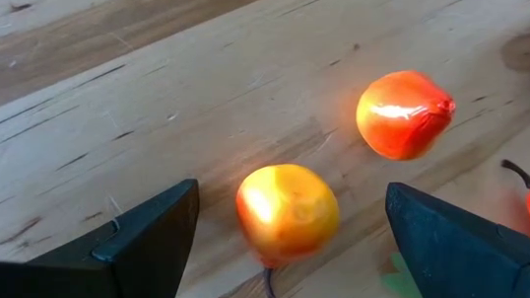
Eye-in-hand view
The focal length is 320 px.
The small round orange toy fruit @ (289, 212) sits 3 centimetres from the gripper's fingertips.
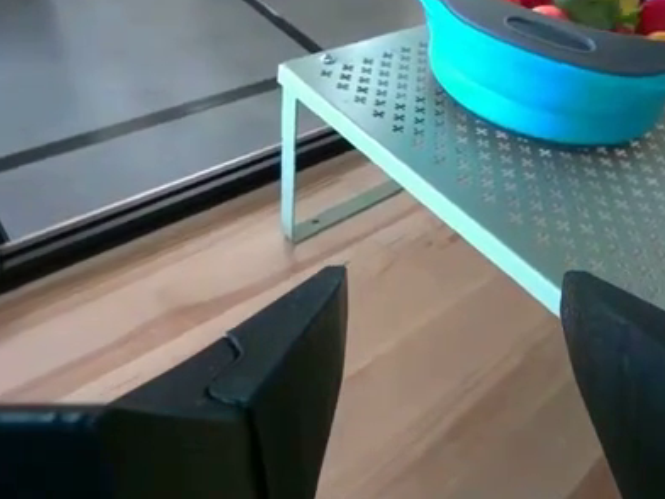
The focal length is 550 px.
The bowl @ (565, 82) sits 16 centimetres from the gripper's fingertips.
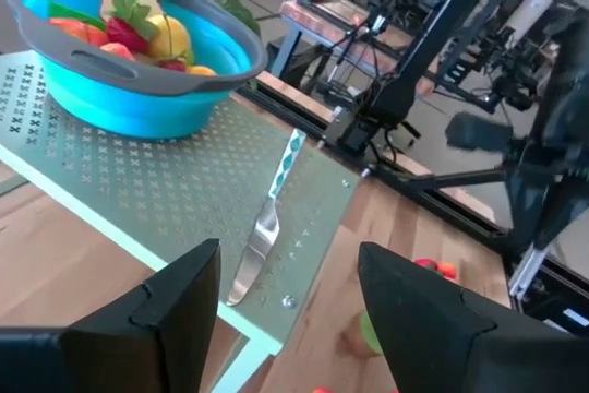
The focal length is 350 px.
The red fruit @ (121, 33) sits 24 centimetres from the gripper's fingertips.
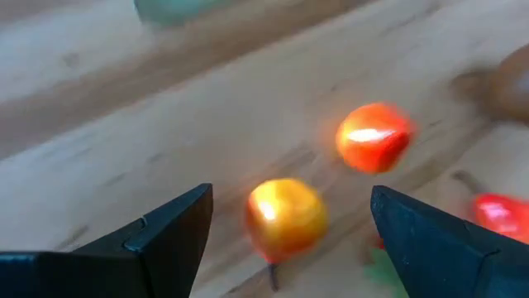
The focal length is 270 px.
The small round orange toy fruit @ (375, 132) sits 4 centimetres from the gripper's fingertips.
